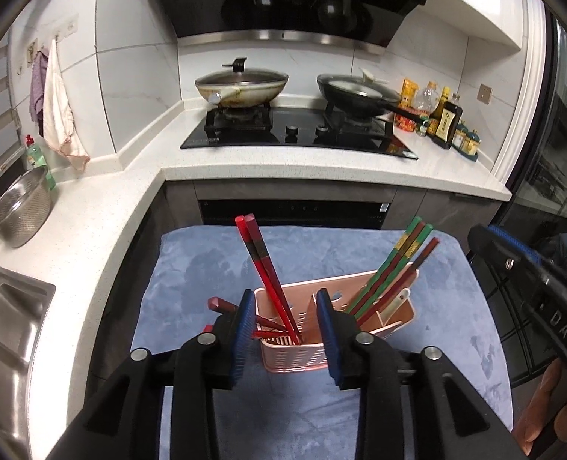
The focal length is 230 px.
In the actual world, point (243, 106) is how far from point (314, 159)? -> Approximately 314mm.
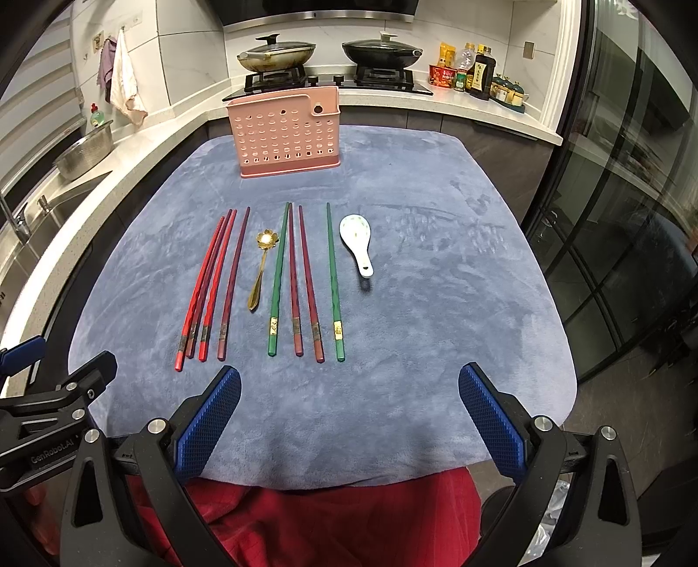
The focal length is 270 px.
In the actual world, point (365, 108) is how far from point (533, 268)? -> Approximately 718mm.
